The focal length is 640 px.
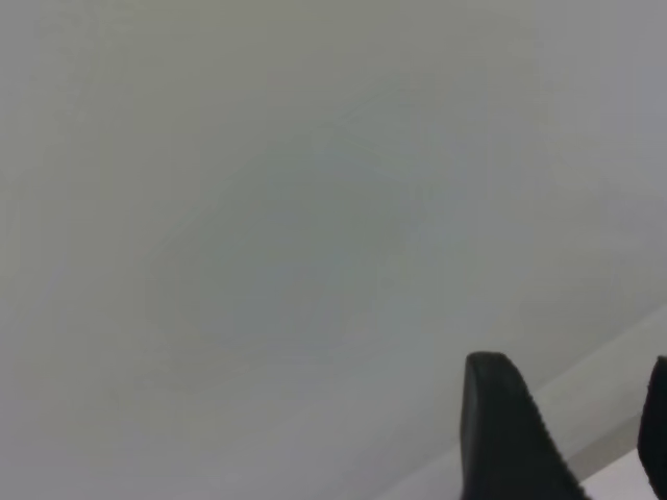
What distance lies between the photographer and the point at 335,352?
0.44m

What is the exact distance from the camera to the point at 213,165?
361 millimetres

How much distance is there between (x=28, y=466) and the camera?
1.350ft

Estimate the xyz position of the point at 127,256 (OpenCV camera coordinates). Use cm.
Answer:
(-12.2, -0.1, 37.0)

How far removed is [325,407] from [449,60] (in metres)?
0.25

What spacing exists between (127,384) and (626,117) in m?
0.37

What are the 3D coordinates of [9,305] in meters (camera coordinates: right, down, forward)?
(-0.186, 0.027, 0.363)

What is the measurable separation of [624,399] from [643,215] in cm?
15.3

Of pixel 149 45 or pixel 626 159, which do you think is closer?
pixel 149 45

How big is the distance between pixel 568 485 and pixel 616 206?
0.41m

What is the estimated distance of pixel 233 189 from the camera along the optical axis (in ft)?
1.22

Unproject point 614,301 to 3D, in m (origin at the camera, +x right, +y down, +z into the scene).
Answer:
(0.210, 0.034, 0.493)

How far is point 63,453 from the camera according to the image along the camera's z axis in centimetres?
41.4

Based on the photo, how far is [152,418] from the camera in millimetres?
422

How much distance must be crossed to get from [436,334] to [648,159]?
7.49 inches

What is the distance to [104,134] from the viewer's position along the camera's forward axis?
0.34 metres

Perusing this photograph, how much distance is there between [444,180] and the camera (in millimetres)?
407

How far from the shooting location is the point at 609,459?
0.49 meters

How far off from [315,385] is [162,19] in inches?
10.08
